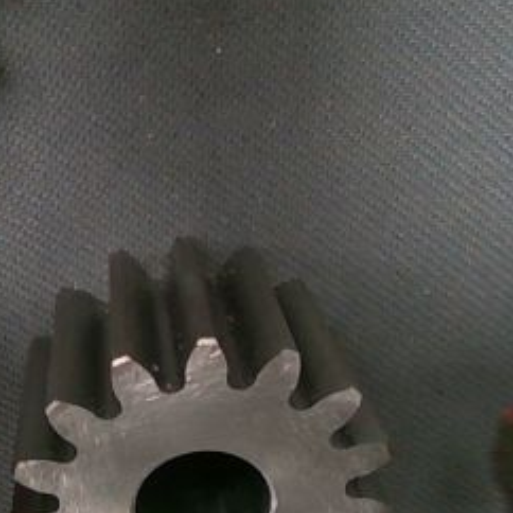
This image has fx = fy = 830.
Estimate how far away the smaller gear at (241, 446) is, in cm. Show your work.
Real size ≈ 4.0 cm
Edges: (20, 430), (386, 457)
Size in the image = √((386 - 20)² + (457 - 430)²) = 367 px
Distance from the camera = focal length · real size / size in the image = 830 · 4.0 / 367 = 9.0 cm
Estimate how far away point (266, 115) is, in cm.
10.0
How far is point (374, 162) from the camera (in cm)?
10.3
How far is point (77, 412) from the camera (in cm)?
8.4
